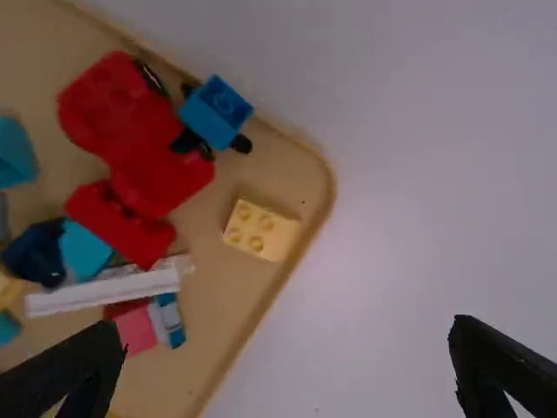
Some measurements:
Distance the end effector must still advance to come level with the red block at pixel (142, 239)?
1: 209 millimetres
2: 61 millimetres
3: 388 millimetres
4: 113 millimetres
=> 4: 113 millimetres
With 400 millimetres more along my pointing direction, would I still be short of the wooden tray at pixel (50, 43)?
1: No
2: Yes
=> 1: No
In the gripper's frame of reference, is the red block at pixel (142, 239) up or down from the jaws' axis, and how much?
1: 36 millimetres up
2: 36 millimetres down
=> 2: 36 millimetres down
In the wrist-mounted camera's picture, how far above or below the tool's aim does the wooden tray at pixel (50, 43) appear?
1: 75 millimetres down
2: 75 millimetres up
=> 2: 75 millimetres up
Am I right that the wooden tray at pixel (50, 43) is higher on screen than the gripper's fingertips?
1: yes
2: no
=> 1: yes
